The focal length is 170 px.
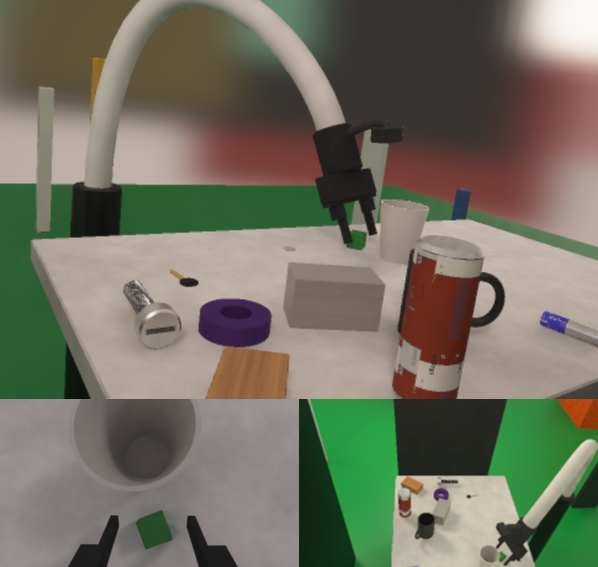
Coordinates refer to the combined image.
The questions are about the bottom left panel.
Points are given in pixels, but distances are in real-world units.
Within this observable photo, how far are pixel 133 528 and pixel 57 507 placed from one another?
0.287ft

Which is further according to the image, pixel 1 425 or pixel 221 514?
pixel 1 425

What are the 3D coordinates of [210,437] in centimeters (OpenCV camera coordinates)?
(6.4, -4.9, 17.6)

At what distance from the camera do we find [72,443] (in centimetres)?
9.4

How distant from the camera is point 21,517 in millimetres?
187

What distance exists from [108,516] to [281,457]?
189 mm

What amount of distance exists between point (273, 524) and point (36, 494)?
0.832 ft

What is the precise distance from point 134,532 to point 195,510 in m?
0.069

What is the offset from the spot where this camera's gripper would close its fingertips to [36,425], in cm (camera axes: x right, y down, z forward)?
(-13.5, -10.3, 3.4)

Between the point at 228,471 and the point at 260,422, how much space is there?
6.2 cm

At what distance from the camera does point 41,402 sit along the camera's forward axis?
195 millimetres

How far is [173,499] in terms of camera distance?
17.5cm

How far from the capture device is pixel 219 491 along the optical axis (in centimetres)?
17.1

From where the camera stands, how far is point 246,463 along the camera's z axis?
17.1 centimetres

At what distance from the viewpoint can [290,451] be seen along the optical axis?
6.63 inches

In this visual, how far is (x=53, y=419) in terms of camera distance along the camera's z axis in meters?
0.192

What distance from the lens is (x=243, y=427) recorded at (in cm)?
17.4

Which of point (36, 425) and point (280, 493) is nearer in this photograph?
point (280, 493)

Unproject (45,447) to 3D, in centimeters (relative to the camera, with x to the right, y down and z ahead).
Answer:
(-12.0, -4.1, 19.0)

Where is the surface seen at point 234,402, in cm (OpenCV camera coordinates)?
(9.0, -8.5, 17.6)

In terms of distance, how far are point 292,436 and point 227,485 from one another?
8.2 centimetres

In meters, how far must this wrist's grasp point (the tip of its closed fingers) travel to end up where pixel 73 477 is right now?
0.101

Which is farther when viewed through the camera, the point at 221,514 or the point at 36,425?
the point at 36,425

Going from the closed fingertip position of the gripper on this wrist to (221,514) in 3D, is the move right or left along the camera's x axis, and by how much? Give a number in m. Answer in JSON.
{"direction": "right", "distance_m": 0.071}
